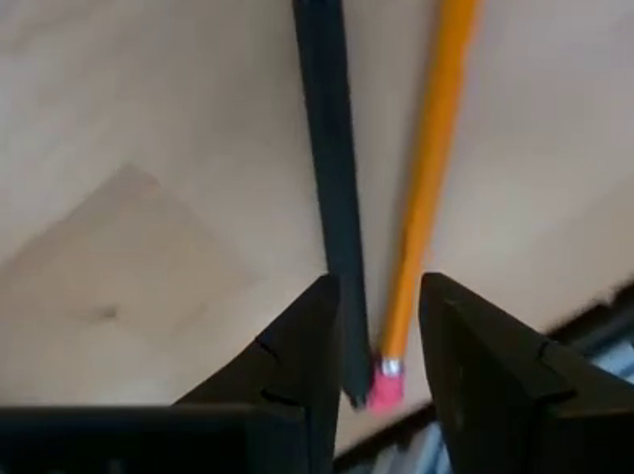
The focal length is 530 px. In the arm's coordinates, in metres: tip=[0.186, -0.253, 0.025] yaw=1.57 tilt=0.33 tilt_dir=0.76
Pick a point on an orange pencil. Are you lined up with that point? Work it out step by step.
Orange pencil: pixel (436, 124)
Where the gripper would land: (335, 208)
Error right in the image ≈ 0.025 m
Error up in the image ≈ 0.022 m
Image right, in the arm's axes = (cos(yaw), sin(yaw)) = (cos(1.57), sin(1.57)) = (0.001, 1.000)
Image up, in the arm's axes = (-sin(yaw), cos(yaw)) = (-1.000, 0.001)
Move = error right × image right + error up × image up = 0.025 × (0.001, 1.000) + 0.022 × (-1.000, 0.001) = (-0.022, 0.025) m
Target = tip + move = (0.186, -0.253) + (-0.022, 0.025) = (0.164, -0.228) m
Length of the move = √((-0.022)² + 0.025²) = 0.033 m
Lined up (within 0.02 m)? 0.033 ≥ 0.02, so no
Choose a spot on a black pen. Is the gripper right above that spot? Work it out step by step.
Black pen: pixel (330, 156)
Where the gripper would land: (335, 208)
Error right in the image ≈ -0.001 m
Error up in the image ≈ 0.016 m
Image right, in the arm's axes = (cos(yaw), sin(yaw)) = (cos(1.57), sin(1.57)) = (0.001, 1.000)
Image up, in the arm's axes = (-sin(yaw), cos(yaw)) = (-1.000, 0.001)
Move = error right × image right + error up × image up = -0.001 × (0.001, 1.000) + 0.016 × (-1.000, 0.001) = (-0.016, -0.001) m
Target = tip + move = (0.186, -0.253) + (-0.016, -0.001) = (0.170, -0.254) m
Length of the move = √((-0.016)² + (-0.001)²) = 0.016 m
Lined up (within 0.02 m)? 0.016 < 0.02, so yes
